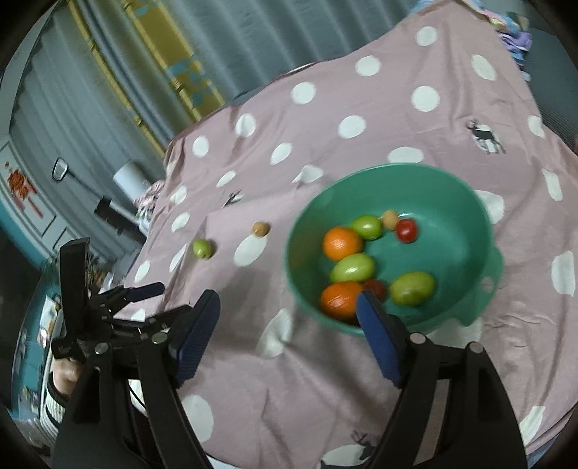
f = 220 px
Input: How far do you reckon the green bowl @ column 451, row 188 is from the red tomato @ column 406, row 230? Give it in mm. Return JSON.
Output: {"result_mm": 75}
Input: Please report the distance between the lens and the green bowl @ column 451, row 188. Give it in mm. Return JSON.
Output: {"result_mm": 188}
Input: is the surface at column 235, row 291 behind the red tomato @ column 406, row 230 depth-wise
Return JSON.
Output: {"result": true}
